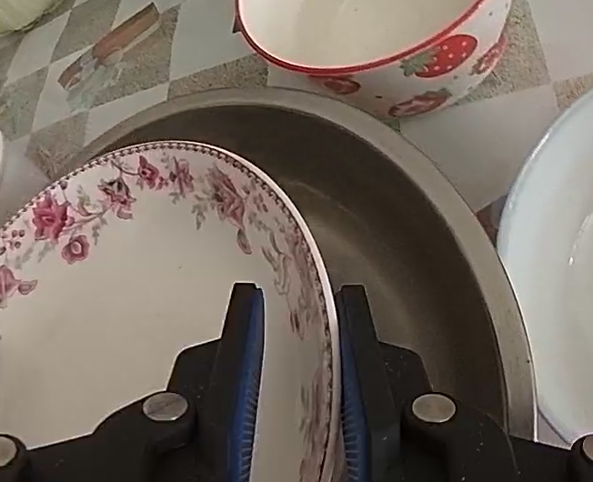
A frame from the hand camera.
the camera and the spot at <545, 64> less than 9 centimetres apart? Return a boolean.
False
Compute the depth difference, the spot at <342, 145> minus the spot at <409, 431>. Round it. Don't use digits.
Nine centimetres
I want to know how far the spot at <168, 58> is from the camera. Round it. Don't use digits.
Thirty-one centimetres
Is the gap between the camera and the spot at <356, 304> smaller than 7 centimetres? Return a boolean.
False
